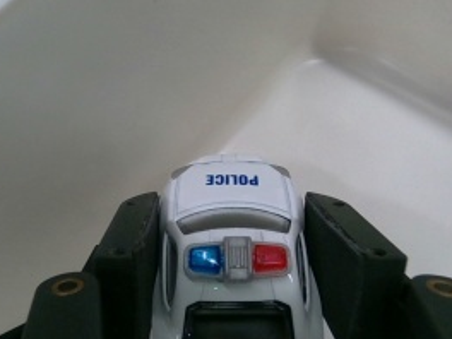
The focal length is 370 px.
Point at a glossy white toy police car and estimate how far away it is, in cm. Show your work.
Location: (237, 305)
Edge pixels: (158, 275), (312, 275)
Size in the image = 312 - 158 = 154 px
Real size ≈ 3.7 cm
Depth = focal length · real size / size in the image = 370 · 3.7 / 154 = 8.9 cm
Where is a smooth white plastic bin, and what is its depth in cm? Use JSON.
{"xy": [391, 95], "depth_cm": 14.6}
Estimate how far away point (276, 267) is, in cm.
8.4
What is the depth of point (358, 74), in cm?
14.9
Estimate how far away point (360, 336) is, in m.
0.07
